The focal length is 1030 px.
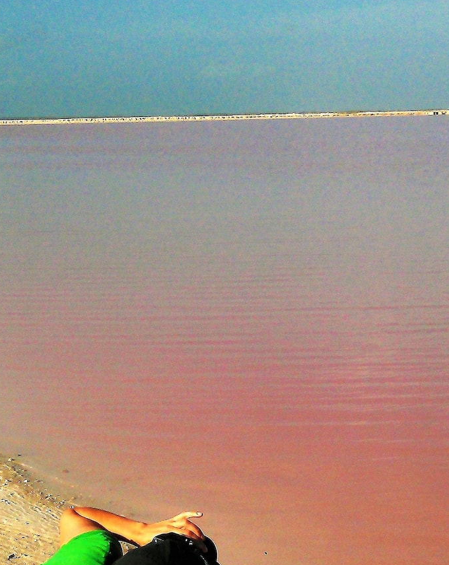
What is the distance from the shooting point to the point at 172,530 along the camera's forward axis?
2.58 meters

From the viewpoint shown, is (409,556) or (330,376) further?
(330,376)

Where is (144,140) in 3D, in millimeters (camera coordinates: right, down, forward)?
(-4242, -7540, 56557)

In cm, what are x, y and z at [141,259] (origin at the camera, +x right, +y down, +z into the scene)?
(-103, -28, 1306)

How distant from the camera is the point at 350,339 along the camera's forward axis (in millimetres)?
8829

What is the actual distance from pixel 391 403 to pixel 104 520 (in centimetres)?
453

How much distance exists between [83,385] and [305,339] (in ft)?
6.82

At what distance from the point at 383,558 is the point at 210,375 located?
3.17 m

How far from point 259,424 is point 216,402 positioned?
56 centimetres

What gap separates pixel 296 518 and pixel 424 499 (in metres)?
0.74

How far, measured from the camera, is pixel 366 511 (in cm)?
537

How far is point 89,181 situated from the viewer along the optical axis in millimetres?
25604

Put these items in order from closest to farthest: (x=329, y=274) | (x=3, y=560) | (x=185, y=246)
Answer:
(x=3, y=560), (x=329, y=274), (x=185, y=246)

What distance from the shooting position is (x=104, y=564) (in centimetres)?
238

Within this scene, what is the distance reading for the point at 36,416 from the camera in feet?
23.0

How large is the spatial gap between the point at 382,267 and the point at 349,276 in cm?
68

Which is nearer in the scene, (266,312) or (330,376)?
(330,376)

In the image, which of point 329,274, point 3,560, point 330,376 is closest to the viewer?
point 3,560

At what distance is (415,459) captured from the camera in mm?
6023

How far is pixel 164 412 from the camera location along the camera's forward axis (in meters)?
7.01

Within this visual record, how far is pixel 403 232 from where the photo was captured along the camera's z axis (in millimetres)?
14697

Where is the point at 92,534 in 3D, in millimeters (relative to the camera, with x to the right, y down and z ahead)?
(-323, 614, 2495)

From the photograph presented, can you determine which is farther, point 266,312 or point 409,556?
point 266,312
